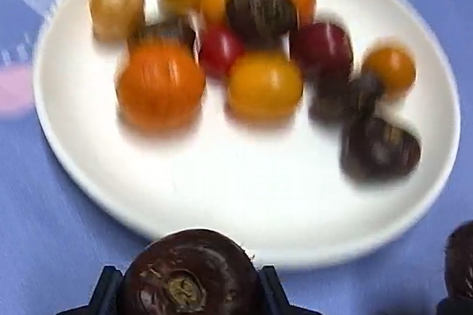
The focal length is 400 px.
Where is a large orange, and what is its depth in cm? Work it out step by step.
Pixel: (161, 81)
Opposite edges: (147, 131), (172, 41)
Apparent span = √((172 - 147)² + (131 - 41)²) = 93 px
True span ≈ 4.7 cm
Depth = focal length × true span / apparent span = 400 × 4.7 / 93 = 20.2 cm
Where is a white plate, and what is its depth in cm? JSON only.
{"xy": [274, 190], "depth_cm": 20.4}
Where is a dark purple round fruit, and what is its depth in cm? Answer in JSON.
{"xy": [191, 293], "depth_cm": 10.6}
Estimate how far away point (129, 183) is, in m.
0.195
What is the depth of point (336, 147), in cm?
21.6
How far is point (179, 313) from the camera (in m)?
0.104
